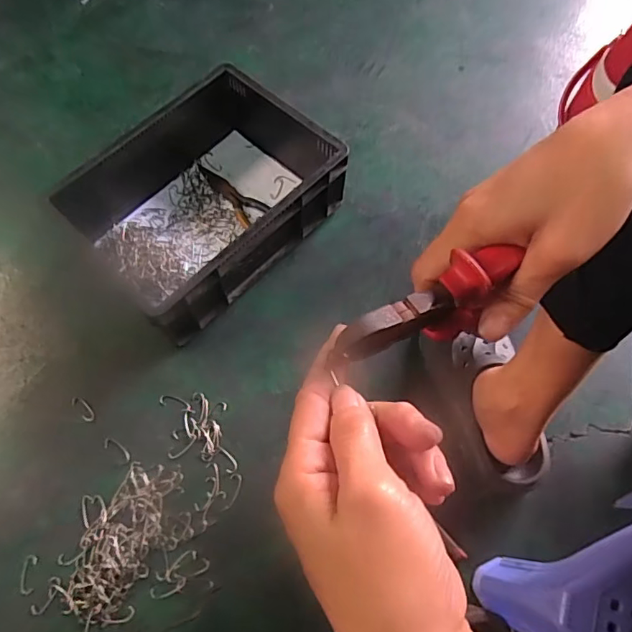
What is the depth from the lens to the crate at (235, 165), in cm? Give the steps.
Edge pixels: (129, 297), (325, 130)
Actual size across the line of sight ~ 36.1 cm
Size in pixels = sqrt((325 - 129)**2 + (297 - 130)**2) = 257 px
Focal length ~ 500 px
Distance = focal length * actual size / size in pixels = 500 * 36.1 / 257 = 70.2 cm
